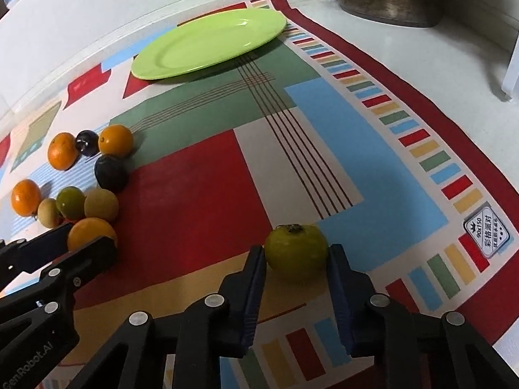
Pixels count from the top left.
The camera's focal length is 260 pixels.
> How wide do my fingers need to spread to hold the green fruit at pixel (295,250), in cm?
2.9 centimeters.
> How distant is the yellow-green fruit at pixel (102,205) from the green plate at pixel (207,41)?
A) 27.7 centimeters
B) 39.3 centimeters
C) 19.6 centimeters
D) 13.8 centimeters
A)
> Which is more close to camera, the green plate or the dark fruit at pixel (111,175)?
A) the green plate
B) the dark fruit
B)
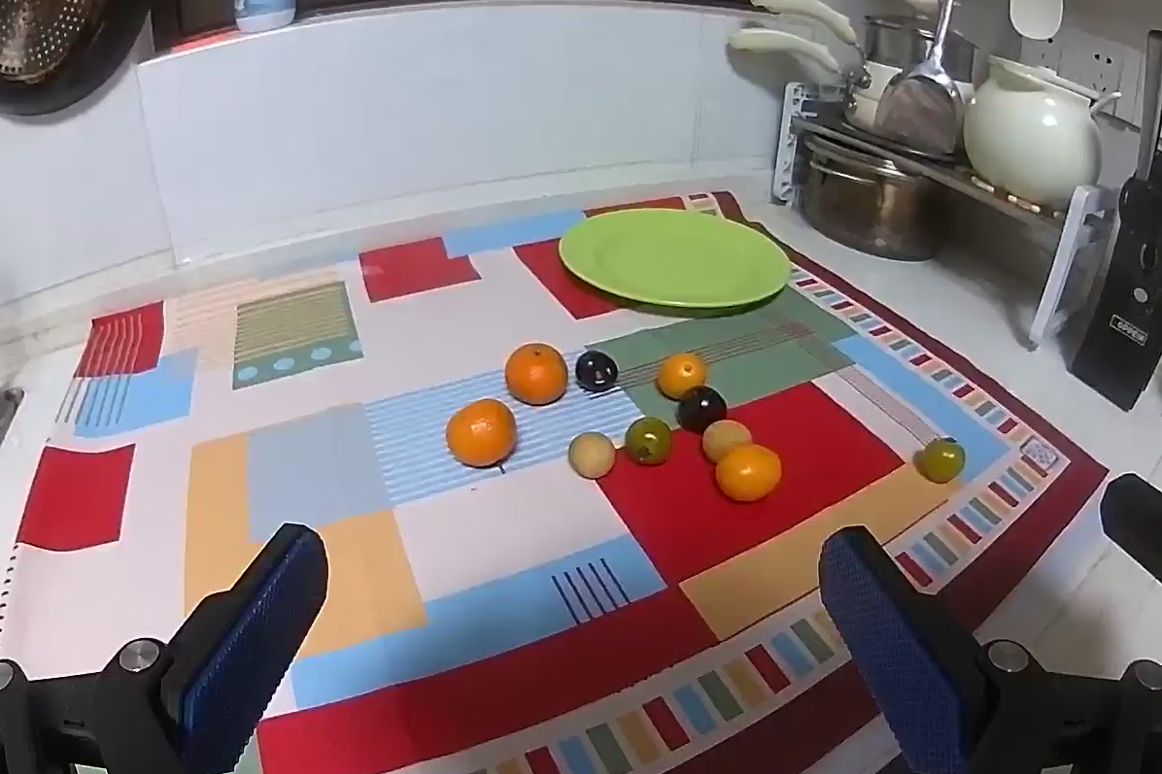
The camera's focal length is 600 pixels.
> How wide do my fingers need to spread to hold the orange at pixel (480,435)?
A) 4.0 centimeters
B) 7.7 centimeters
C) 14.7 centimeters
A)
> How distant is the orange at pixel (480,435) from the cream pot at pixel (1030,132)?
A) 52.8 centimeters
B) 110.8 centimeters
A)
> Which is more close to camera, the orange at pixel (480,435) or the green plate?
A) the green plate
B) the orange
B)
